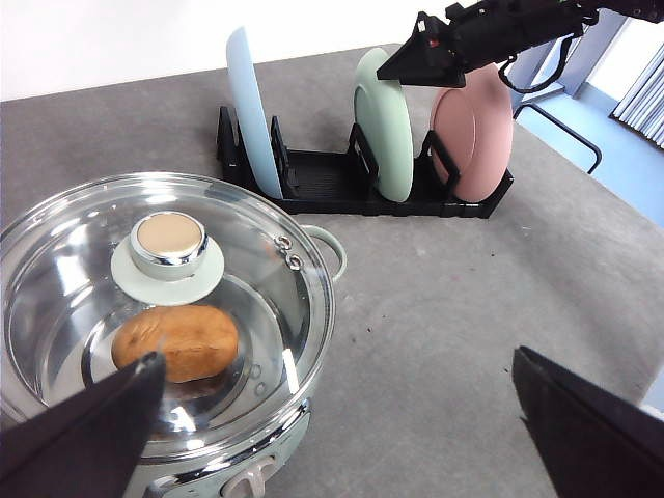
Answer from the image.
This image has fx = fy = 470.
How wide do my fingers need to spread to hold the blue plate at (245, 92) (inches)? A rough figure will do. Leave out the unit.
1
Given the green plate at (381, 109) and the potato at (194, 336), return the one closer to the camera.
potato
How far is the blue plate at (245, 92) from the potato at (194, 336) (inches)? A rough figure will do. Leave out the unit.
10
Tell me how long the blue plate at (245, 92) is, end to end. Use inches. A rough figure will do. Leave out the unit.
7
Say the depth of the blue plate at (245, 92). Use inches. A rough figure will do. Leave out the unit.
19
